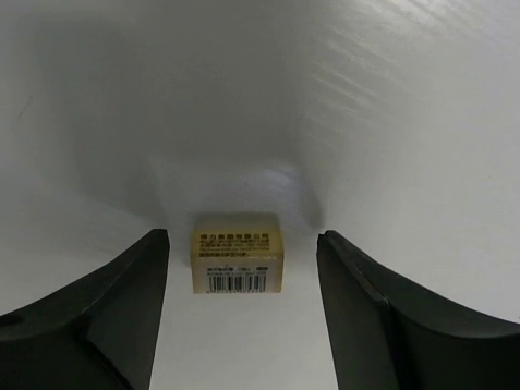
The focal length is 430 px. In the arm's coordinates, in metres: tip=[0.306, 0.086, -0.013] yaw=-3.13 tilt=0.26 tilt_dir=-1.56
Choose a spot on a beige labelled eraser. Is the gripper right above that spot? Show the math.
Beige labelled eraser: at (236, 247)
Spot straight below the gripper: (241, 236)
Gap right in the picture: about -0.002 m
Gap up in the picture: about -0.001 m
Picture right, in the arm's axes = (cos(yaw), sin(yaw)) = (cos(-3.13), sin(-3.13)) = (-1.000, -0.012)
Picture up, in the arm's axes = (-sin(yaw), cos(yaw)) = (0.012, -1.000)
Move = gap right * picture right + gap up * picture up = -0.002 * (-1.000, -0.012) + (-0.001) * (0.012, -1.000) = (0.002, 0.001) m
New position = tip + move = (0.306, 0.086) + (0.002, 0.001) = (0.308, 0.087) m
Distance to move = sqrt(0.002^2 + 0.001^2) = 0.002 m
Lined up (within 0.02 m)? 0.002 < 0.02, so yes
